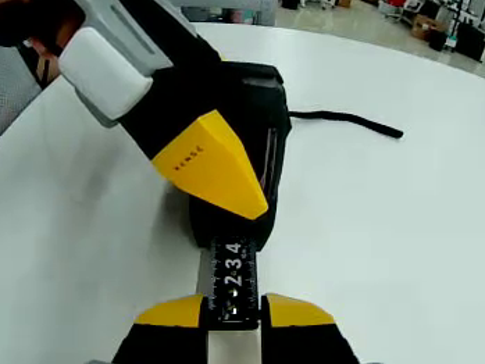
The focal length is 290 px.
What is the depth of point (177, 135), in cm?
11.2
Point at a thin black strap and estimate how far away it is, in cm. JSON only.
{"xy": [331, 116], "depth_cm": 26.1}
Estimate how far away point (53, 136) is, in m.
0.216
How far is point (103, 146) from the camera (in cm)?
21.2
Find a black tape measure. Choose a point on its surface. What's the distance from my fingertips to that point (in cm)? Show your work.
Where the fingertips would meet: pixel (246, 292), depth ≈ 12.5 cm
Black tape measure: pixel (231, 310), depth ≈ 11.1 cm
Forward = object depth - fingertip depth = 11.1 - 12.5 = -1.4 cm
Right of the fingertips ≈ -0.7 cm
Down from the fingertips ≈ 0.2 cm
Straight-line distance = √(forward² + right² + down²) = √((-1.4)² + (-0.7)² + 0.2²) = 1.6 cm
